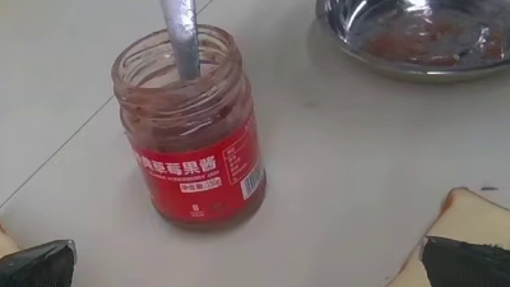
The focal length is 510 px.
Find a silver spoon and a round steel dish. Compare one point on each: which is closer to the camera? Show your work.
Silver spoon: at (179, 24), depth: about 19.8 cm
Round steel dish: at (450, 3), depth: about 31.9 cm
Depths: 19.8 < 31.9
Closer: silver spoon
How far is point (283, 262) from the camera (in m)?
0.23
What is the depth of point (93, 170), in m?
0.29
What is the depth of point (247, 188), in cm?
22.6
